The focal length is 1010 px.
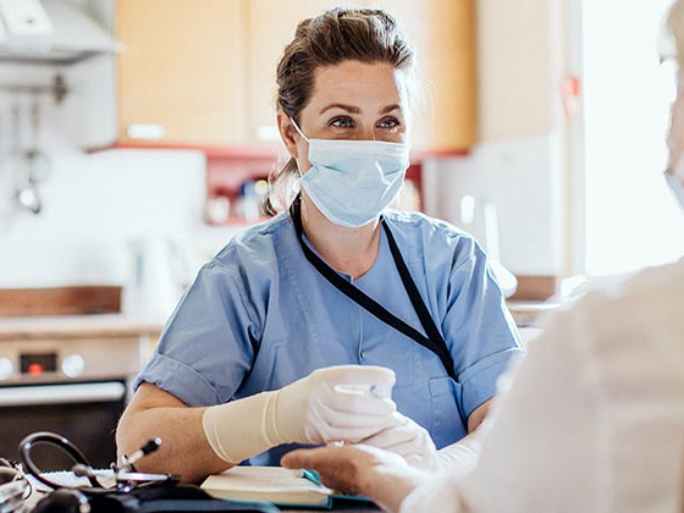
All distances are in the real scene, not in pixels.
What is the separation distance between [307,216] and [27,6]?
6.04 ft

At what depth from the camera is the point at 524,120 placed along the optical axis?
342 centimetres

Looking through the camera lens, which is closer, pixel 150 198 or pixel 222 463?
pixel 222 463

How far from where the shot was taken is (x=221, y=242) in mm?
3667

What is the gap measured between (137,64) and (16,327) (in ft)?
3.07

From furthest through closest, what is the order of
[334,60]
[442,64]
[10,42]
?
[442,64] > [10,42] > [334,60]

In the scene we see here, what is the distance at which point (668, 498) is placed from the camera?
72 centimetres

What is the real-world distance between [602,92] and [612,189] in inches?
12.7

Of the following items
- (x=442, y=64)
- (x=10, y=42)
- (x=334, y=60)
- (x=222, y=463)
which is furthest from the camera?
(x=442, y=64)

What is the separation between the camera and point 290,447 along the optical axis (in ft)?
5.08

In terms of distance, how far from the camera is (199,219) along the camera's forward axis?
3.67m

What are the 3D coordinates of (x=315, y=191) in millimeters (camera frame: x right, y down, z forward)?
(-44, -109, 1684)

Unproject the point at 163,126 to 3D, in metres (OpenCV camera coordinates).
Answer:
(-0.59, -0.43, 3.31)

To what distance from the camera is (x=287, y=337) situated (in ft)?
5.21

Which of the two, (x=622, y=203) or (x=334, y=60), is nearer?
(x=334, y=60)

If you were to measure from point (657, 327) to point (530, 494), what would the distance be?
0.55 ft

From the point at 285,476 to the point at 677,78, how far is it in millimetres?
741

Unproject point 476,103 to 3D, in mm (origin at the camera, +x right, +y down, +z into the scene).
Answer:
(494, -561, 3694)

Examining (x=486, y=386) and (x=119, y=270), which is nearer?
(x=486, y=386)

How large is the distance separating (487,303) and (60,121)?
2299 mm

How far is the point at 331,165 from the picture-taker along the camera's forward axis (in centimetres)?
169

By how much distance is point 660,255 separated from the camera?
296 cm

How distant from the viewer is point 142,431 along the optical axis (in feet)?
4.75
